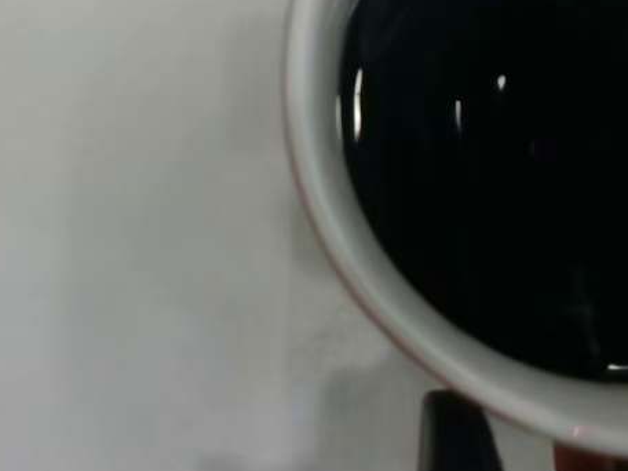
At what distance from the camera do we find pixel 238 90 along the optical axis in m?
0.215

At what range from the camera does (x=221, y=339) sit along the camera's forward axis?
0.720 ft

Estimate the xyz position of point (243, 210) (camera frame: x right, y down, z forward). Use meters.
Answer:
(-0.018, -0.007, 0.216)

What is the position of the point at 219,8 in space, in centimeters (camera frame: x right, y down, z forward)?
(-2.4, -5.7, 21.4)

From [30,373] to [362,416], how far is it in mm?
91

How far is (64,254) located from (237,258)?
48 mm

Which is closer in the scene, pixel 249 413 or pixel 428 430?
pixel 428 430

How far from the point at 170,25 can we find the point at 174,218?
4.9 centimetres

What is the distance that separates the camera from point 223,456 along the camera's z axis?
0.221 metres

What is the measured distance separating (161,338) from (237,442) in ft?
0.112

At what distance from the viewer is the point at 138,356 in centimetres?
22.3

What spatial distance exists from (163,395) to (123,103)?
0.078 meters

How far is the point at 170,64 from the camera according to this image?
0.217 meters

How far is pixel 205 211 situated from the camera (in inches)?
8.58

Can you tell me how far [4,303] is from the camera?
228 millimetres

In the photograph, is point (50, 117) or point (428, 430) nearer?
point (428, 430)

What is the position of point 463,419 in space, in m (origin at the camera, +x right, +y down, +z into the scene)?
(0.020, 0.025, 0.114)

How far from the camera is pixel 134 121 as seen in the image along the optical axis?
8.64 inches

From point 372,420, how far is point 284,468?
27 millimetres

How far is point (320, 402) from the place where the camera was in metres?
0.216
